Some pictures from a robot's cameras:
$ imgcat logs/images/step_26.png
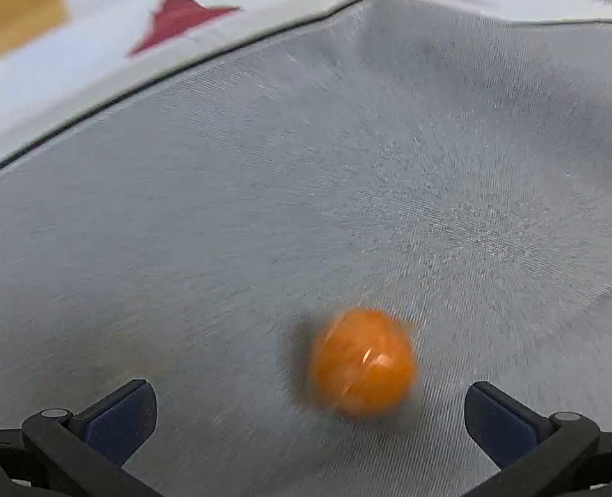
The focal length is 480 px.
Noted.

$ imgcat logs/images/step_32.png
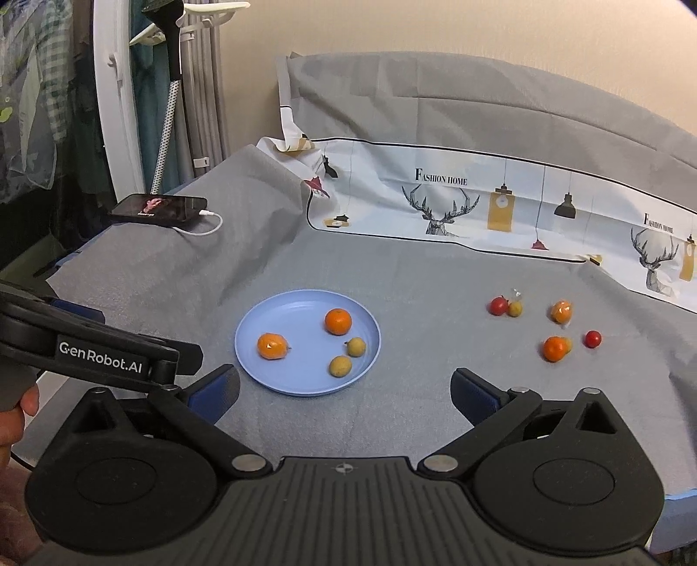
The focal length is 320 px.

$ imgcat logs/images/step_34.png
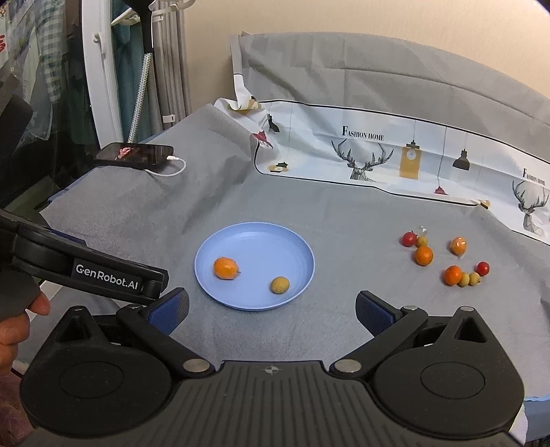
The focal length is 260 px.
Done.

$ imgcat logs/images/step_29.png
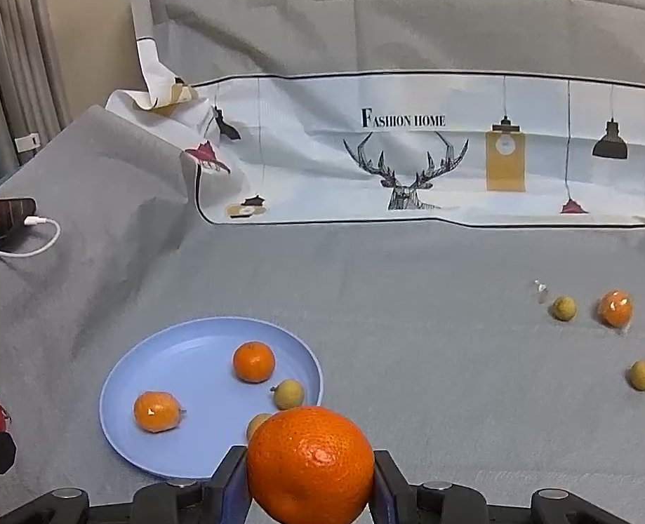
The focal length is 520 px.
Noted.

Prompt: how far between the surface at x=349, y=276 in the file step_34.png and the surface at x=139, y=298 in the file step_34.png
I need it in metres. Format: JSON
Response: {"result_m": 0.371}

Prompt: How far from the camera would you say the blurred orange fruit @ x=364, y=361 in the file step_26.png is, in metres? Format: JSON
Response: {"result_m": 0.145}

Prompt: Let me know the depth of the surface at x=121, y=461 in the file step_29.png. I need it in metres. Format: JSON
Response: {"result_m": 0.393}

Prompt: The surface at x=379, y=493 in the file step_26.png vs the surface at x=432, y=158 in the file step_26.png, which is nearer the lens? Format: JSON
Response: {"result": "surface at x=379, y=493 in the file step_26.png"}

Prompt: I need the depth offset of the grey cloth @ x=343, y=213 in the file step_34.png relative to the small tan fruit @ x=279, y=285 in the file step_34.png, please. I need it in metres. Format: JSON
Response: {"result_m": 0.186}

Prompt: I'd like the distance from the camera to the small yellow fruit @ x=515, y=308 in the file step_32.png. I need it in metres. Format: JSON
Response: {"result_m": 0.497}

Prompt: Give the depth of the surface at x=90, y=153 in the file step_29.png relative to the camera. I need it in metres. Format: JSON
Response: {"result_m": 0.581}

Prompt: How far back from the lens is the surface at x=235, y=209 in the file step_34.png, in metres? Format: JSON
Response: {"result_m": 0.572}

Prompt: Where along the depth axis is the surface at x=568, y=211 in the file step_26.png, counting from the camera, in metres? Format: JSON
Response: {"result_m": 0.200}

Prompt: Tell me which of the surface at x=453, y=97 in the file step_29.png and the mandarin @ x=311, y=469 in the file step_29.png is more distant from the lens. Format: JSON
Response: {"result": "surface at x=453, y=97 in the file step_29.png"}

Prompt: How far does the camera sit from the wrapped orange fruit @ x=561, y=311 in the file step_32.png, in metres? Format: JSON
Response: {"result_m": 0.475}

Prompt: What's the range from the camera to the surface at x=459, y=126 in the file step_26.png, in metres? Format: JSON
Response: {"result_m": 0.220}

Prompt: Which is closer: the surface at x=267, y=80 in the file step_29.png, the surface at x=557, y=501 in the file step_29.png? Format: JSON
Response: {"result": "surface at x=557, y=501 in the file step_29.png"}

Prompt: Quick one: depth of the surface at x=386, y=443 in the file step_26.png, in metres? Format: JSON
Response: {"result_m": 0.159}

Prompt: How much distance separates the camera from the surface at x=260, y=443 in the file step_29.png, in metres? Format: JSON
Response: {"result_m": 0.123}

